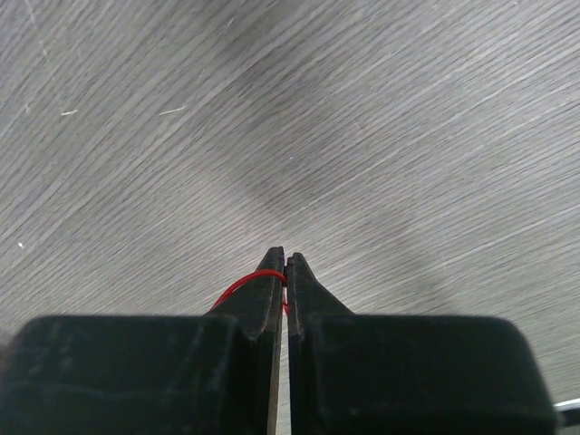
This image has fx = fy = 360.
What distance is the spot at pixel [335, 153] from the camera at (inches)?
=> Roughly 6.1 in
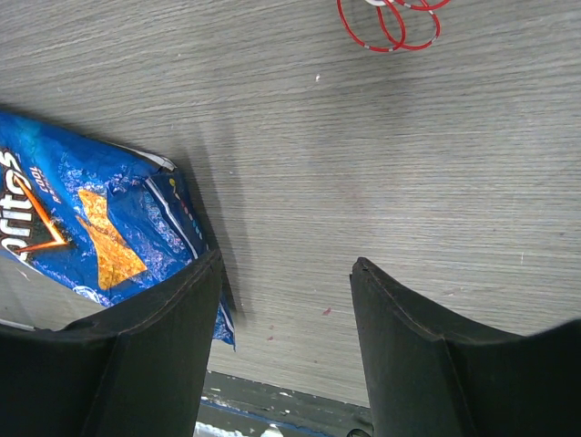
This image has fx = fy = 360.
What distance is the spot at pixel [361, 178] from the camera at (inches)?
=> Roughly 8.7 in
